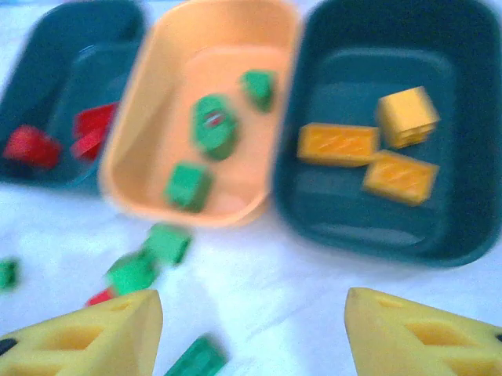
To slide the red lego at (30, 146) toward the yellow lego at (406, 115), which way should I push it, right or left, from the camera's view? Right
In a coordinate system for this image where y increases upward, would the yellow lego at (406, 115) get a lower y value than the green lego at (189, 184)? No
Which way would you flick the yellow lego at (406, 115), left or right from the camera's view, to widen its gap to the green lego at (189, 184)? Right
Which of the yellow lego at (406, 115) or the green lego at (189, 184) sits with a smaller gap to the image's upper border? The yellow lego
Would pushing the green lego at (189, 184) away from the red lego at (30, 146) send it rightward in this image? Yes
